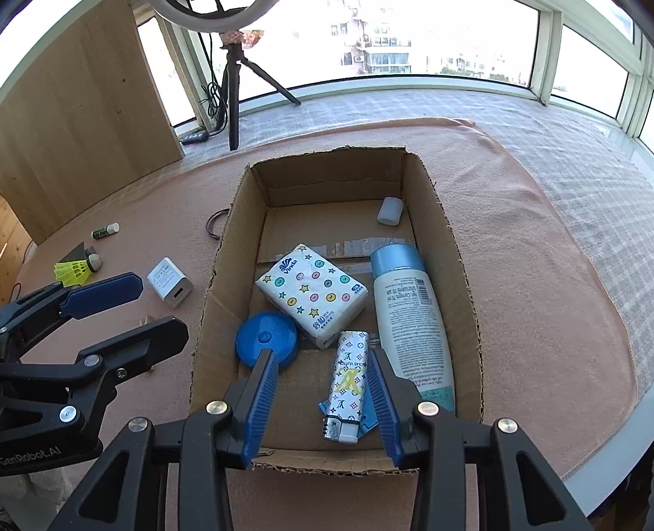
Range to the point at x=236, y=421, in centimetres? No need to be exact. approximately 7 cm
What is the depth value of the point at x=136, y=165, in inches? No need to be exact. approximately 17 in
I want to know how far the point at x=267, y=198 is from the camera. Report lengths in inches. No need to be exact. approximately 12 in
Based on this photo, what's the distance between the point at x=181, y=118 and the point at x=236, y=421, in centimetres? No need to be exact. approximately 66 cm
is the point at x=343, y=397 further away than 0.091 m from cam yep
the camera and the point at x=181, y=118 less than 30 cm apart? nope
